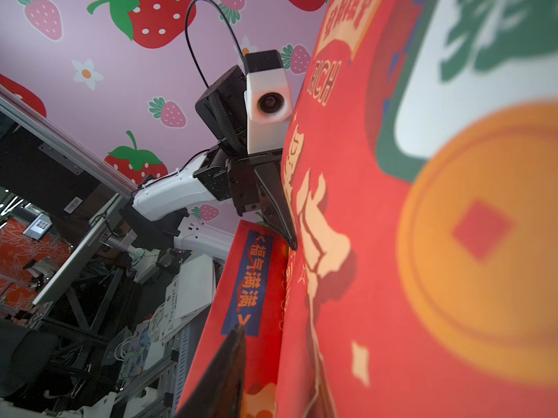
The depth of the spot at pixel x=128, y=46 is 56.1 cm.
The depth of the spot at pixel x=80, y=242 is 77.6 cm.
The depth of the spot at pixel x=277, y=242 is 22.1 cm.
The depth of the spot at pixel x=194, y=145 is 70.3 cm.
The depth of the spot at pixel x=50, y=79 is 56.4 cm.
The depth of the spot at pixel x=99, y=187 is 79.5 cm.
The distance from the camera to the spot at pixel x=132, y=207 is 43.5 cm.
